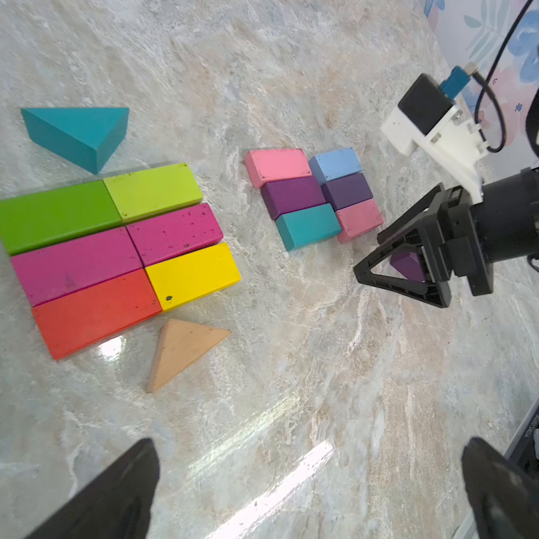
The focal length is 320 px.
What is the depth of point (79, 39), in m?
0.245
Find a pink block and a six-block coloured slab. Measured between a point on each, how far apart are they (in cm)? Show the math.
Pink block: pixel (73, 265), depth ≈ 19.0 cm
Six-block coloured slab: pixel (86, 316), depth ≈ 18.7 cm
Offset across the image ≈ 3.0 cm
Depth offset = 19.0 − 18.7 = 0.3 cm
Total distance = √(offset across the image² + depth offset²) = √(3.0² + 0.3²) = 3.0 cm
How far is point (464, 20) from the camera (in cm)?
61.3
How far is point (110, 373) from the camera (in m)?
0.197
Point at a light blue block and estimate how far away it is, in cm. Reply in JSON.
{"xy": [83, 134], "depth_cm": 20.0}
